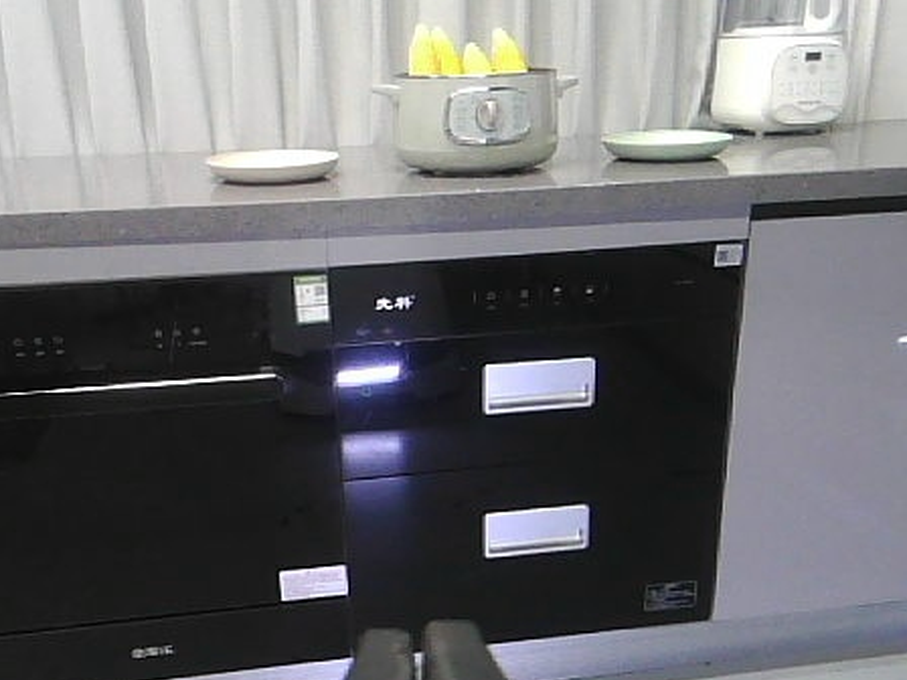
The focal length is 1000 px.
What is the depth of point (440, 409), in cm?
144.6
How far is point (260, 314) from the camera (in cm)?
134.9
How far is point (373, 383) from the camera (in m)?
1.413
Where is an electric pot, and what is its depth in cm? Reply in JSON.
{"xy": [462, 124], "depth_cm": 138.8}
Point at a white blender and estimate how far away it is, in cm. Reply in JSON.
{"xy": [782, 47], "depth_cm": 173.8}
